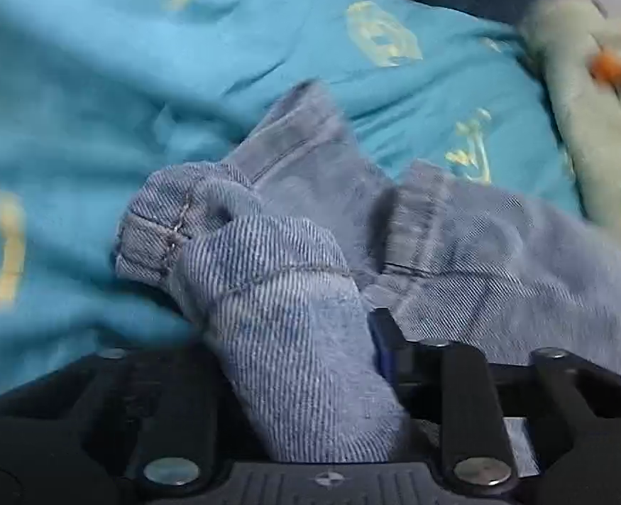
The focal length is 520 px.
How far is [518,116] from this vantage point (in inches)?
17.80

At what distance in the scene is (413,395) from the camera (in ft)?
0.31

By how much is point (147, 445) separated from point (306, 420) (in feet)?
0.09

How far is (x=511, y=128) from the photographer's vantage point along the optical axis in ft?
1.42

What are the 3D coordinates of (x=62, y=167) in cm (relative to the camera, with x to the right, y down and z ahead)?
(-8.4, -2.7, 16.4)

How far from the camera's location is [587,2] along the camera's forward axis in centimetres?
47.3

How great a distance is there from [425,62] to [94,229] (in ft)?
0.95

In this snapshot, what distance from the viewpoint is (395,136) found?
0.999 ft

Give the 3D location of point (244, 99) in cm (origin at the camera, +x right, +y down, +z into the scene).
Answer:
(-3.1, -6.9, 23.5)

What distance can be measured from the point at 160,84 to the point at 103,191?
0.06m

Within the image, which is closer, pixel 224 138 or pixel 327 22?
pixel 224 138

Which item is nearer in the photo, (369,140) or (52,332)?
(52,332)

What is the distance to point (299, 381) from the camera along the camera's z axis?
86mm

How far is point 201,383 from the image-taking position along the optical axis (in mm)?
83

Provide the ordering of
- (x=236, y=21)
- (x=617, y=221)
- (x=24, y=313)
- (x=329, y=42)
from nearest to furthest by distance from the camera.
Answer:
(x=24, y=313), (x=236, y=21), (x=329, y=42), (x=617, y=221)

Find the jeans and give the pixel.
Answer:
[275,288]

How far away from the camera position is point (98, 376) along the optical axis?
0.273 ft

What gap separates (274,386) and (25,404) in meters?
0.04
